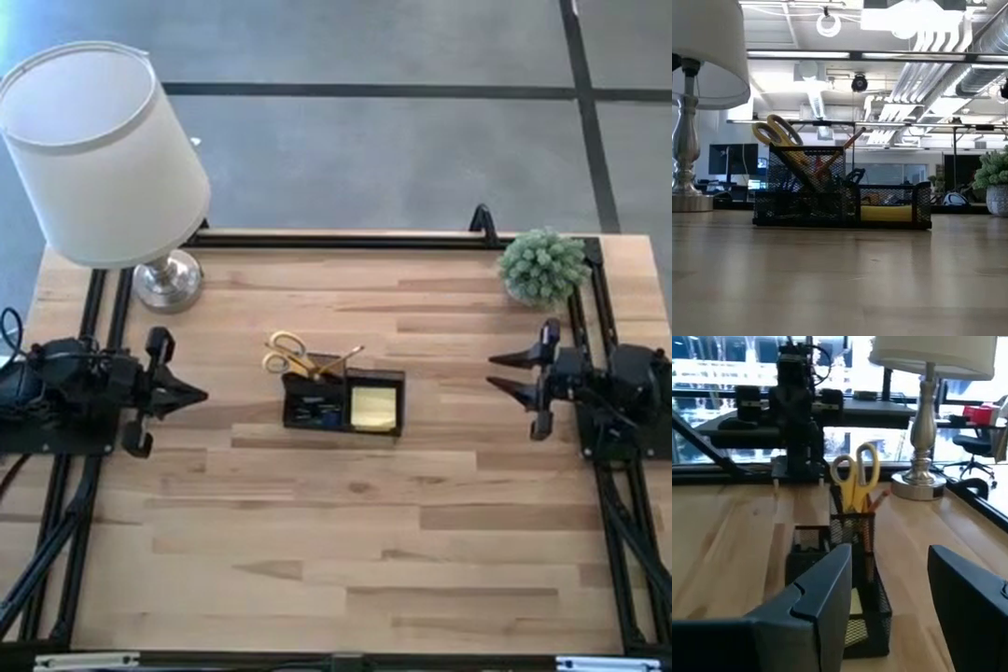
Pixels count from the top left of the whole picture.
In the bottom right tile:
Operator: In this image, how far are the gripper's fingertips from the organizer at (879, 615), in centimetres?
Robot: 17.8 cm.
